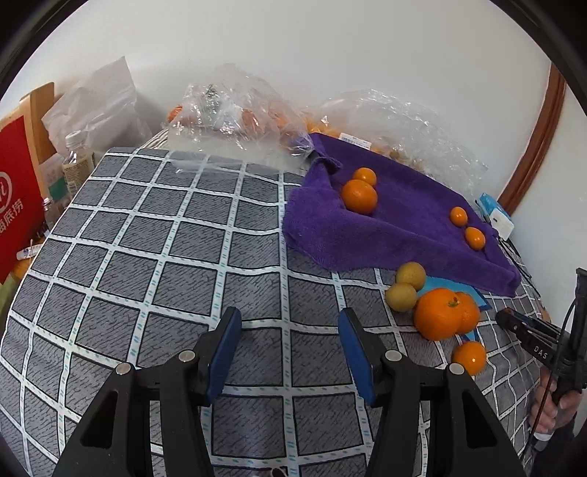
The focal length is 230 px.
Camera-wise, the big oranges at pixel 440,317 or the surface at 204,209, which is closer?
The big oranges at pixel 440,317.
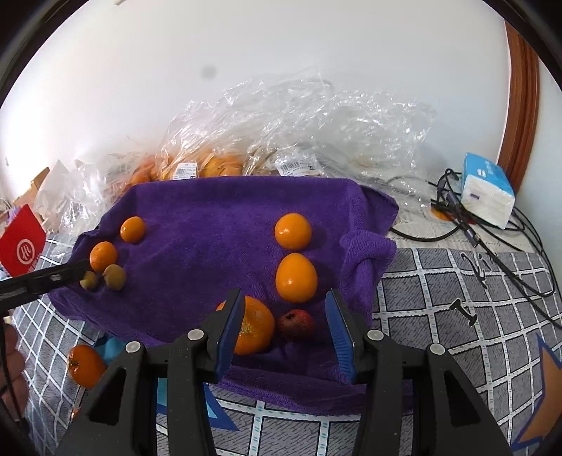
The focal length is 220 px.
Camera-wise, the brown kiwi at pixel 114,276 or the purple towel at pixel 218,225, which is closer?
The brown kiwi.
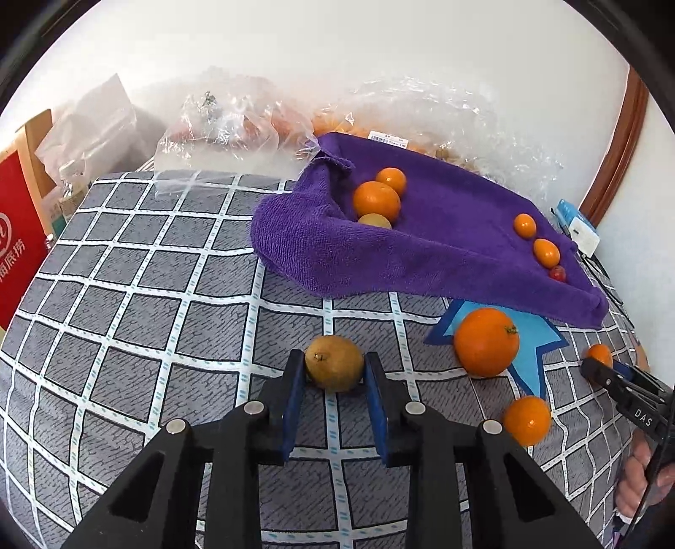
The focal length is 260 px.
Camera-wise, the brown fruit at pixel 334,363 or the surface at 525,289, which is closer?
The brown fruit at pixel 334,363.
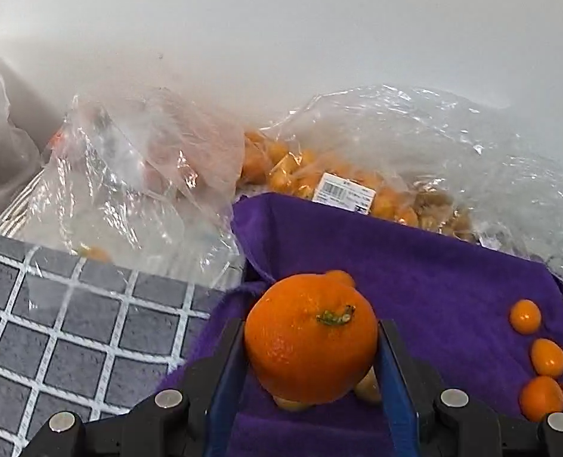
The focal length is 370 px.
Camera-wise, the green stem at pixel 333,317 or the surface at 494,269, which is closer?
The green stem at pixel 333,317.
